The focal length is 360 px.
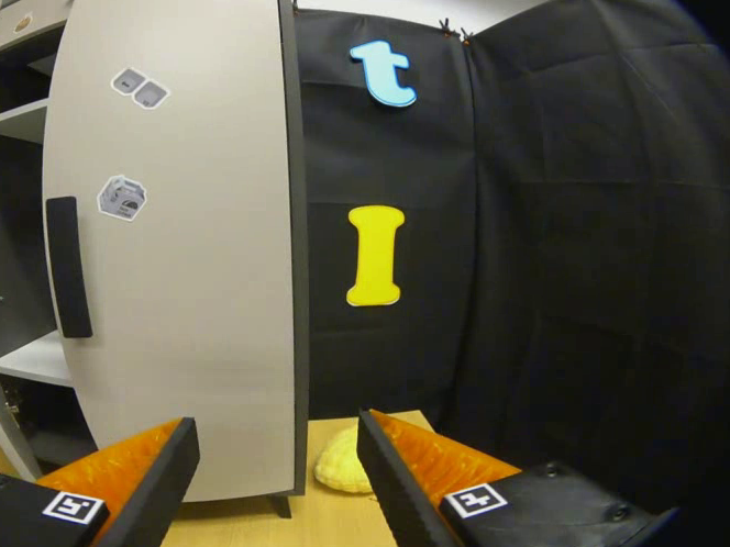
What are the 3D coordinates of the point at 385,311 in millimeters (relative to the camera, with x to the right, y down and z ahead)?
(72, 144, 1188)

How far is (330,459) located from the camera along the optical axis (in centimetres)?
61.8

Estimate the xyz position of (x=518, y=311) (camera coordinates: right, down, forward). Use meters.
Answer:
(0.500, 0.136, 1.061)

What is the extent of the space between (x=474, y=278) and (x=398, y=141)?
1.957 feet

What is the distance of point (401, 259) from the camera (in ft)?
3.834

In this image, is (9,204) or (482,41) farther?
(482,41)

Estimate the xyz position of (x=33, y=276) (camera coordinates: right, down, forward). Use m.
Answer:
(-0.566, 0.011, 0.414)

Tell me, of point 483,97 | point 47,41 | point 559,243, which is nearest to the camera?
point 47,41

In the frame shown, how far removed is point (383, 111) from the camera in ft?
3.475

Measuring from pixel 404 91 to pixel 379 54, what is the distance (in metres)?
0.180

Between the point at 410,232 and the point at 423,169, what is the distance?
0.797 ft

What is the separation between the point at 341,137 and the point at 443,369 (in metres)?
1.008

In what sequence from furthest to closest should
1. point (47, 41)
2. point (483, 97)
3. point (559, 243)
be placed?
1. point (483, 97)
2. point (559, 243)
3. point (47, 41)

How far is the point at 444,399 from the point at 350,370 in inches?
17.96

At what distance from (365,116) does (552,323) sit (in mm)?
910

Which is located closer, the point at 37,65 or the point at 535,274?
the point at 37,65

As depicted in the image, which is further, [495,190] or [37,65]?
[495,190]

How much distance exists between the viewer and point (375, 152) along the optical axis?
107.2cm

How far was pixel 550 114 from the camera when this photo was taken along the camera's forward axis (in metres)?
0.859

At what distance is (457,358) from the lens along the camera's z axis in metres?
1.321

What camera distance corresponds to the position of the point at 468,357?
4.145 ft

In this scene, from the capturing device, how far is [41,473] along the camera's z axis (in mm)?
321

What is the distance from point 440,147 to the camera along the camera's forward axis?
114.4 cm
